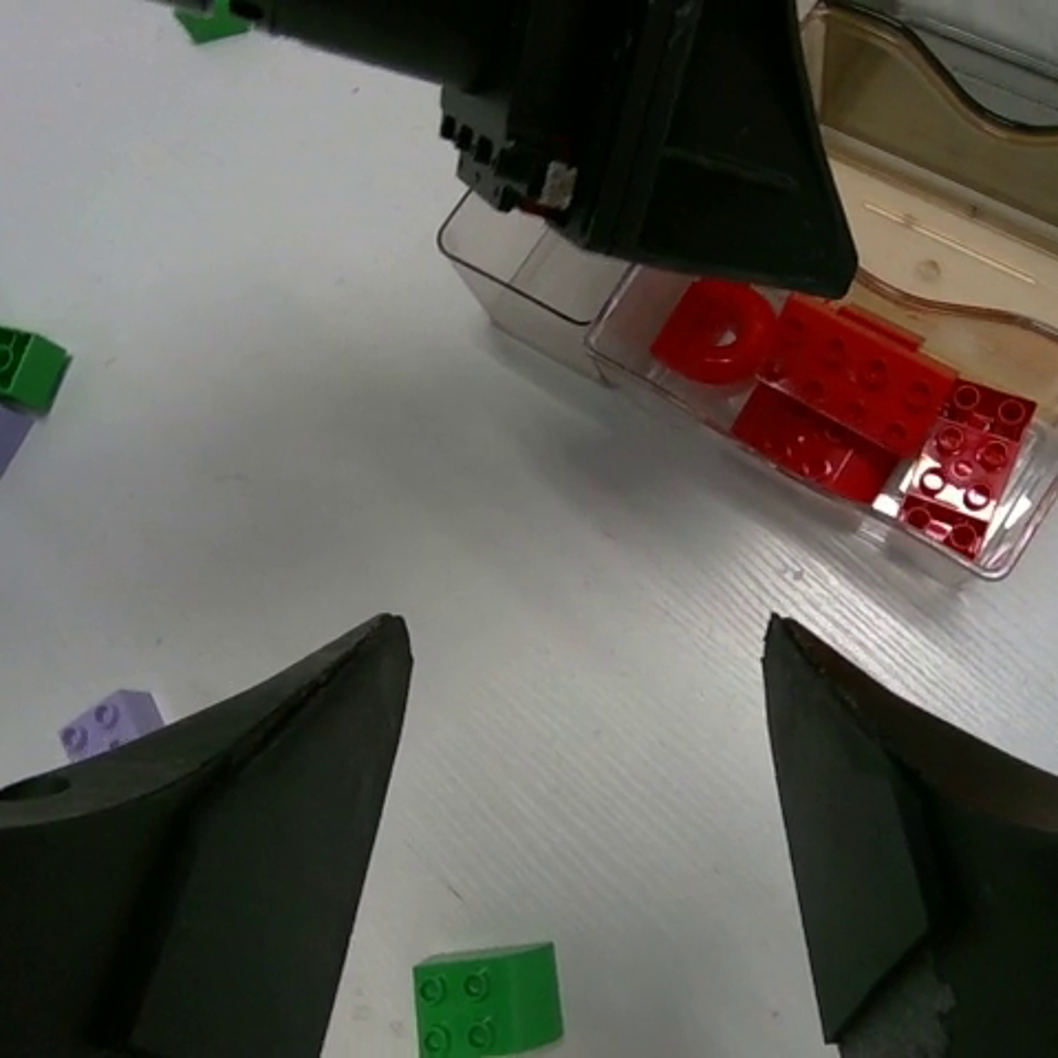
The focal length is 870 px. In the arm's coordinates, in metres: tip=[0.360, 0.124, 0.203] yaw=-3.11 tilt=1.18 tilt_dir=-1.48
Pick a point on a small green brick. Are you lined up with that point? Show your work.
Small green brick: pixel (492, 1001)
Where the gripper would land, going straight down: (684, 725)
Offset right in the image ≈ -0.067 m
Offset up in the image ≈ -0.095 m
Image right, in the arm's axes = (cos(yaw), sin(yaw)) = (cos(-3.11), sin(-3.11)) = (-1.000, -0.032)
Image up, in the arm's axes = (-sin(yaw), cos(yaw)) = (0.032, -1.000)
Move = offset right · image right + offset up · image up = -0.067 · (-1.000, -0.032) + (-0.095) · (0.032, -1.000) = (0.064, 0.097) m
Goal = tip + move = (0.360, 0.124) + (0.064, 0.097) = (0.424, 0.221) m
Length of the move = √(0.064² + 0.097²) = 0.116 m
Lined up (within 0.02 m)? 0.116 ≥ 0.02, so no
